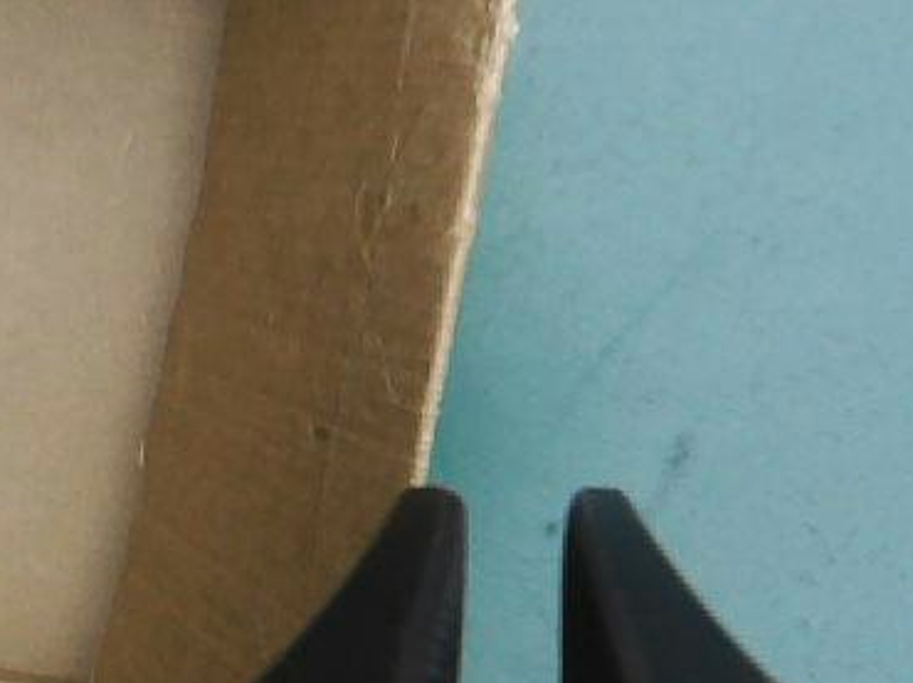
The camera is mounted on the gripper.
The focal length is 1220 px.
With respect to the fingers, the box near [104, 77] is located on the left.
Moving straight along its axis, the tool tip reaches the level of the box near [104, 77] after 0.186 m.
